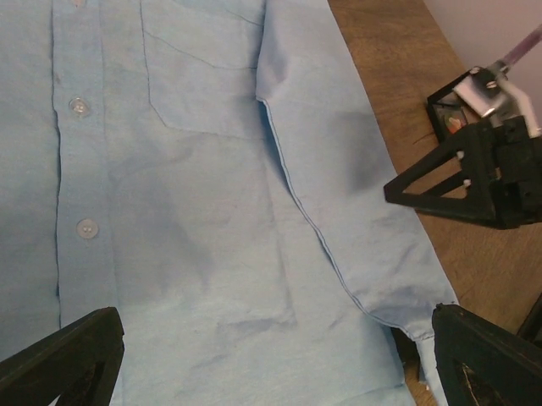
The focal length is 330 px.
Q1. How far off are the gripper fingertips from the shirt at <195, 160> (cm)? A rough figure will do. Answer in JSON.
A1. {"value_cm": 18}

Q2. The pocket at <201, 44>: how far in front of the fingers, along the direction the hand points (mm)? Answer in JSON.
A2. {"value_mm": 256}

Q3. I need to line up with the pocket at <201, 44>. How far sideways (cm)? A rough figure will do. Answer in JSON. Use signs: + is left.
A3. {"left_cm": 7}

